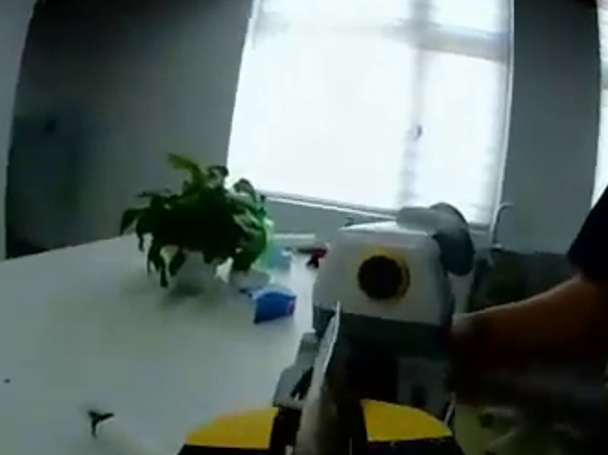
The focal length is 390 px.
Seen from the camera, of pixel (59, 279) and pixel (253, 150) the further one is pixel (253, 150).
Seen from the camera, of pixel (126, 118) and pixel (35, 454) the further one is pixel (126, 118).
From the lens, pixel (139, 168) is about 2.72 metres away.
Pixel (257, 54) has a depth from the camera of 2.46 metres.
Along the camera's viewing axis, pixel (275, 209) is 2.52 metres out.
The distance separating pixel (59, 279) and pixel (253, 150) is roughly 1.79 metres.
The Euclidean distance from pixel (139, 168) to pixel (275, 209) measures 1.11 metres.
